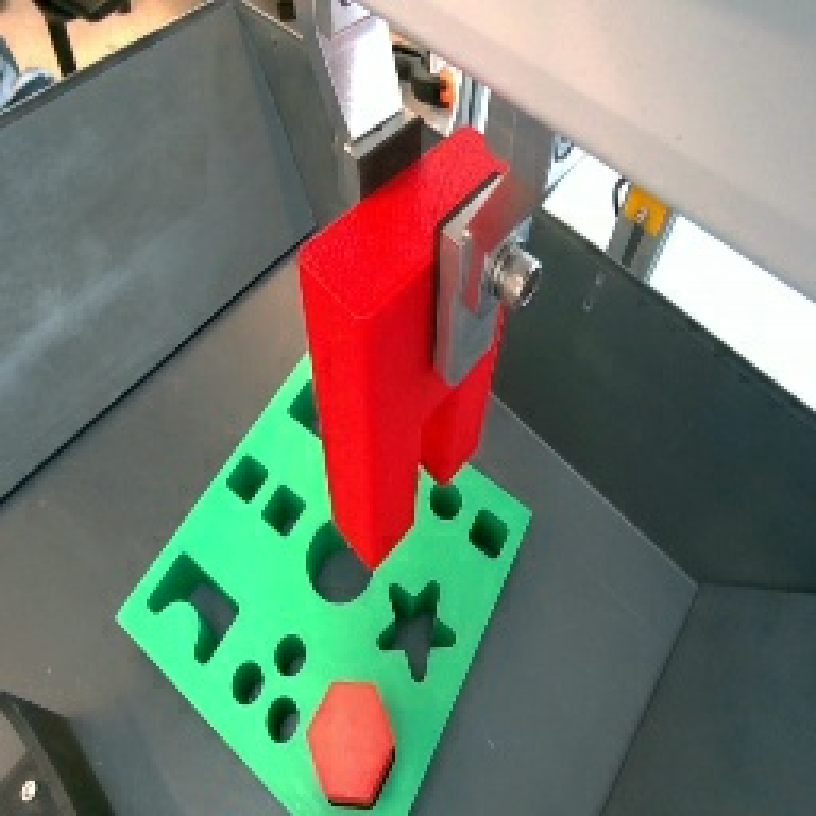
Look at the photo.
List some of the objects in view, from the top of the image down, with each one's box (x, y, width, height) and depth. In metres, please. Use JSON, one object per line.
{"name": "green shape sorting board", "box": [118, 360, 411, 456], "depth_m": 0.367}
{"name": "red hexagonal block", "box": [306, 682, 89, 124], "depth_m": 0.284}

